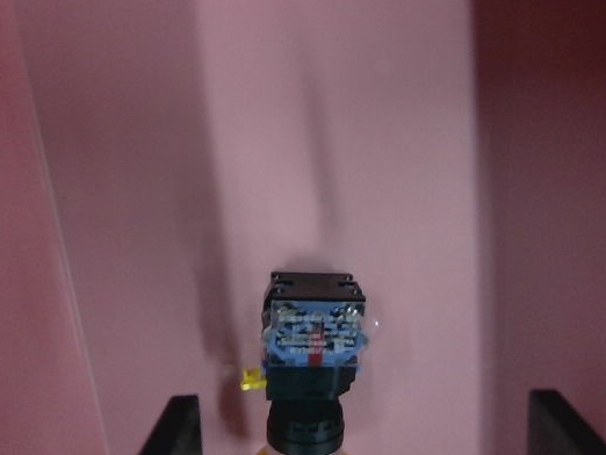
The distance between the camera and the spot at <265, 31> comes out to 183 millimeters.
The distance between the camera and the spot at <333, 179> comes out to 199 millimeters.
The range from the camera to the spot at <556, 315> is 222 millimeters.
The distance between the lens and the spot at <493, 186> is 205 millimeters.
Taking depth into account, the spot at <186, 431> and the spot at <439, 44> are 149 millimeters apart.
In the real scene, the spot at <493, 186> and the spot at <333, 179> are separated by 62 millimeters, point to point.
